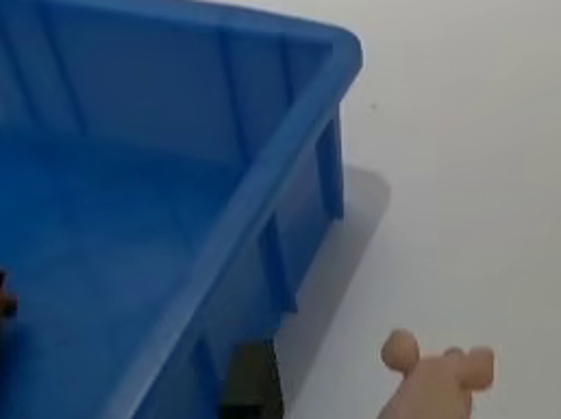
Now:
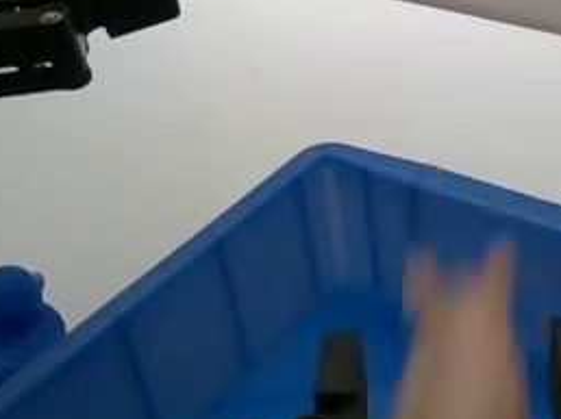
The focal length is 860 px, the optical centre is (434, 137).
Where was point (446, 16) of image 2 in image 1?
out of view
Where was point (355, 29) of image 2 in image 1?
out of view
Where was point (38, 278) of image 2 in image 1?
out of view
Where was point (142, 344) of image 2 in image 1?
out of view
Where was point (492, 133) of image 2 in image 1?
out of view
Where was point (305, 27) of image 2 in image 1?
out of view
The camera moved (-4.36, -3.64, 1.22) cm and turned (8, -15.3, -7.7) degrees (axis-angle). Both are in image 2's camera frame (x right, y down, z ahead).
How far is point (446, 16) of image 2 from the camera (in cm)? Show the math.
In image 1: out of view, so can't triangulate
Estimated depth ~ 61.2 cm
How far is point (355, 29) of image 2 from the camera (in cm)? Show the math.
In image 1: out of view, so can't triangulate
Estimated depth ~ 60.7 cm
